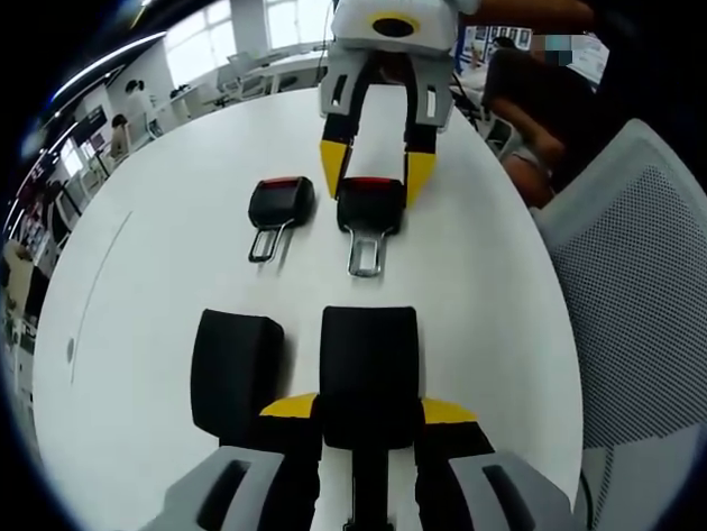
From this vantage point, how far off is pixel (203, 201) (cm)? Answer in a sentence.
The camera is separated from pixel (203, 201) by 23.6 centimetres.

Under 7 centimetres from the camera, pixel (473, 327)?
nope

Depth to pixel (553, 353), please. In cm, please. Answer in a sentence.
The range from the camera to pixel (553, 353) is 12.7 centimetres.

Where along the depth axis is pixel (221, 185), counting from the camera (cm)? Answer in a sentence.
Seen from the camera, pixel (221, 185) lies at a depth of 24.8 centimetres.

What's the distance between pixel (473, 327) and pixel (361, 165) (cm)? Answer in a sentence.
A string stretched from pixel (473, 327) to pixel (361, 165) would measure 19.7 centimetres.

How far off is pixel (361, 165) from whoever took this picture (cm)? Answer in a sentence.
The distance from the camera to pixel (361, 165) is 24.6 centimetres.

